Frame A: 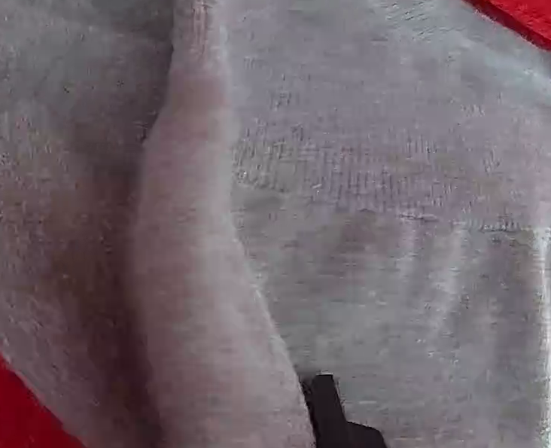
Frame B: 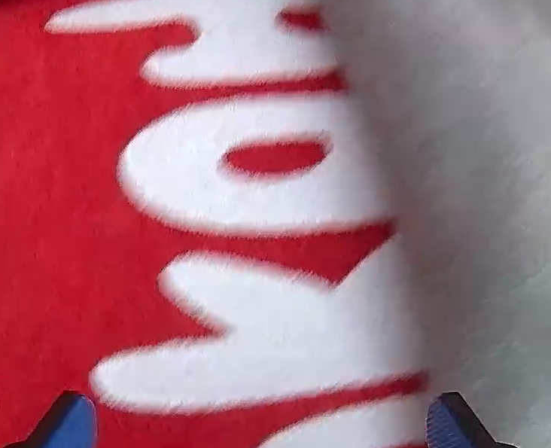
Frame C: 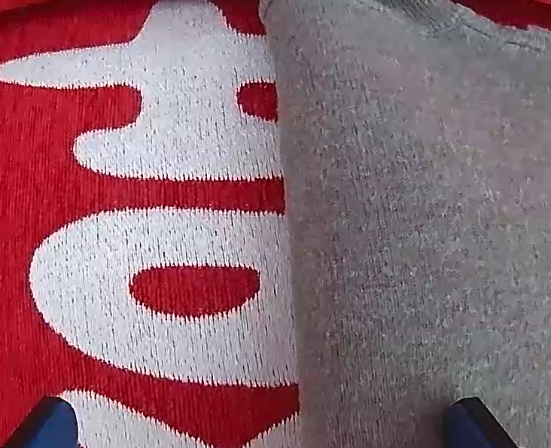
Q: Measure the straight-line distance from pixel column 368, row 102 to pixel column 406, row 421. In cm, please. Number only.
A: 10.1
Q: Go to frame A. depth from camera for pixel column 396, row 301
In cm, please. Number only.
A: 12.9
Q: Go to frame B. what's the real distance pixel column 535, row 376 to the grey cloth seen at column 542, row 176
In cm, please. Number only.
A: 7.4
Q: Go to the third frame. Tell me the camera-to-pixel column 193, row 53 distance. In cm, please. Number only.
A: 19.7
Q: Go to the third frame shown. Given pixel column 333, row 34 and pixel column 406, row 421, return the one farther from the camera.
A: pixel column 333, row 34
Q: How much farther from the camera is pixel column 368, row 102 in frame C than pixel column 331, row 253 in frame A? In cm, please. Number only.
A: 2.6
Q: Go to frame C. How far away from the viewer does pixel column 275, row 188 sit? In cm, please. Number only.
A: 17.6
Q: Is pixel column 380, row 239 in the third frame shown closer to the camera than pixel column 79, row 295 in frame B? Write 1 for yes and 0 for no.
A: 1
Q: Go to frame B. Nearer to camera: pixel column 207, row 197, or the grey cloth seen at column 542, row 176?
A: grey cloth seen at column 542, row 176
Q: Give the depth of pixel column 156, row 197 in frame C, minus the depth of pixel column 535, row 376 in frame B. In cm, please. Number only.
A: 3.8
